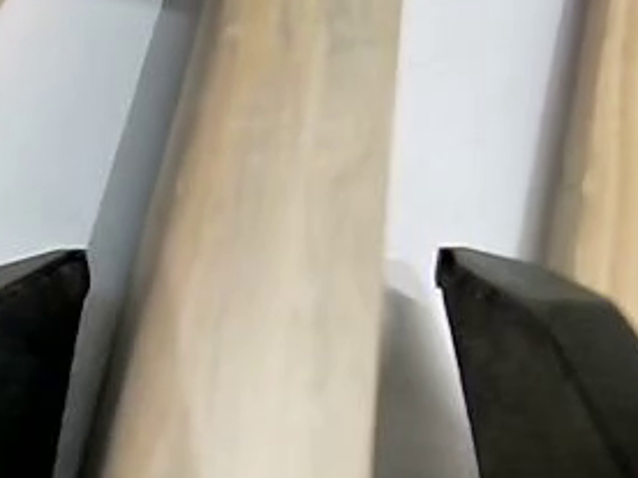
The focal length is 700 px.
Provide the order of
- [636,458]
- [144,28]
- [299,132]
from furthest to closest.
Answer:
[144,28]
[299,132]
[636,458]

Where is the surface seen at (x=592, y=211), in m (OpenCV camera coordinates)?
(0.044, -0.004, 0.114)

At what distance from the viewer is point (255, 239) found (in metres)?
0.08

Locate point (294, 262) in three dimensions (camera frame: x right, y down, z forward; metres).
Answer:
(-0.003, 0.003, 0.079)

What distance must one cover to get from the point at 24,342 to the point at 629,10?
4.78 inches

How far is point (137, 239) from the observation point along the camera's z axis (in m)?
0.11

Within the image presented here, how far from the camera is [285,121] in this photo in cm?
8.6

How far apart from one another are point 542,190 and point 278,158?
0.212 ft

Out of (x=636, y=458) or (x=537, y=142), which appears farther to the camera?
(x=537, y=142)

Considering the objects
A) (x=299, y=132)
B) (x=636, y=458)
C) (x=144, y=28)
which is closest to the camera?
(x=636, y=458)

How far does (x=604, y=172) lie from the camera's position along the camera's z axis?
118 millimetres

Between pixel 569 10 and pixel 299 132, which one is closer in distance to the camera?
pixel 299 132

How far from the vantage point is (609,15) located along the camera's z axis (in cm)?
13.4

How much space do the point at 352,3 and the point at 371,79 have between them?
0.041ft

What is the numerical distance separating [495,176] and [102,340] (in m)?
0.07

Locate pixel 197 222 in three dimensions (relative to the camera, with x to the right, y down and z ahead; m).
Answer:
(-0.014, -0.002, 0.078)

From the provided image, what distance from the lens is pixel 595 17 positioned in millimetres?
139

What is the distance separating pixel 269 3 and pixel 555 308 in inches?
2.10

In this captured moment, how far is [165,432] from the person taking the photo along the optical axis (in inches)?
2.65

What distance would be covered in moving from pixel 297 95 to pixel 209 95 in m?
0.01

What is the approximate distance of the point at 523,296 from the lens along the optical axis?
7.9 cm

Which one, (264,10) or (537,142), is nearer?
(264,10)

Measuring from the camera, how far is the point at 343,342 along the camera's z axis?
0.08 metres
